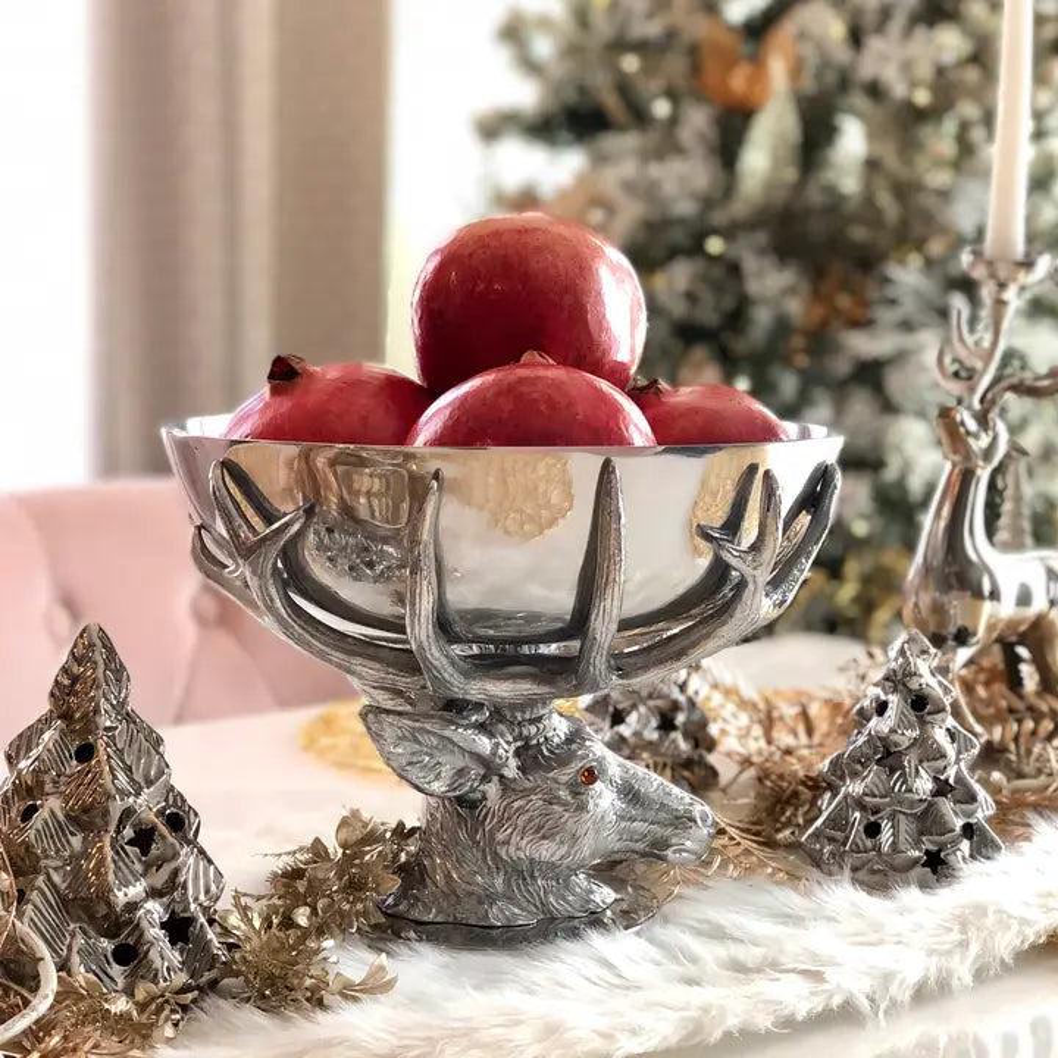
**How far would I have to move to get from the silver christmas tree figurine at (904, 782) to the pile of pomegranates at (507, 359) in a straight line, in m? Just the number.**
0.262

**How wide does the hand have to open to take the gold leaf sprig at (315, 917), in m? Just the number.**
0.067

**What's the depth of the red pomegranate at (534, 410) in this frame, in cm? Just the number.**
83.4

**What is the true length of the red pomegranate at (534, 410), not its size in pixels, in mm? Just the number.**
87

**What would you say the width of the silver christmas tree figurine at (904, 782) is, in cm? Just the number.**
7.4

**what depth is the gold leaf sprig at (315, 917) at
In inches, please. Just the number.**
34.8

